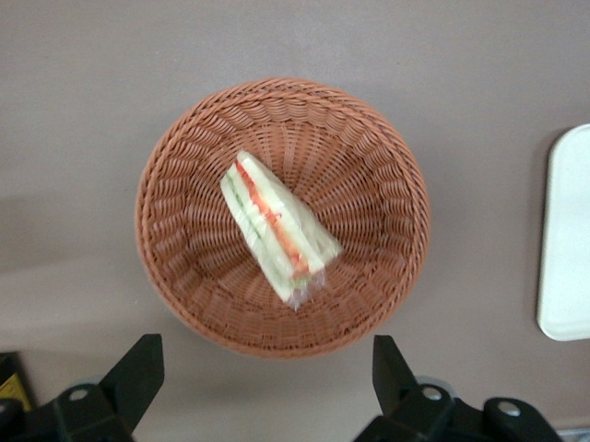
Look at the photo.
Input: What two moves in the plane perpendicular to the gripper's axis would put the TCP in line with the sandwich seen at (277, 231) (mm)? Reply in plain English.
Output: To center the sandwich seen at (277, 231) on the tool axis, the gripper moves 4 millimetres left and 23 millimetres up.
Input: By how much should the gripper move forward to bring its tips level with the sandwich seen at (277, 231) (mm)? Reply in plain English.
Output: For the fingertips to be even with the sandwich seen at (277, 231), the arm must advance 149 millimetres.
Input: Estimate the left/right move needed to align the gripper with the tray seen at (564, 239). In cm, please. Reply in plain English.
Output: Centering the tool tip on the tray seen at (564, 239) calls for a sideways translation of 32.7 centimetres right.
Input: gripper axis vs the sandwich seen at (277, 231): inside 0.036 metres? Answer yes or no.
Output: Yes.
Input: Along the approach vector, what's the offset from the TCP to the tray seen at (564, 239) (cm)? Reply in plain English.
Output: Only counting the approach direction, the tray seen at (564, 239) is forward of the fingertip plane by 25.3 centimetres.
